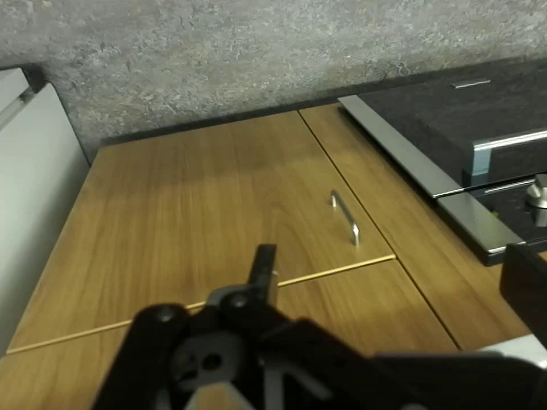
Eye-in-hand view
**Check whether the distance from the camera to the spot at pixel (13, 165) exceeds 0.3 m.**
Yes.

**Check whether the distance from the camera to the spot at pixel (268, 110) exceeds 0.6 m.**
Yes.

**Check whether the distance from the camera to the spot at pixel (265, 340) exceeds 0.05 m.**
Yes.

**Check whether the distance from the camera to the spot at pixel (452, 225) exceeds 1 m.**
No.

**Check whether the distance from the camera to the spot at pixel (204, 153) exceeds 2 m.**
No.

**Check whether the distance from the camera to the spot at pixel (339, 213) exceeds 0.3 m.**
Yes.

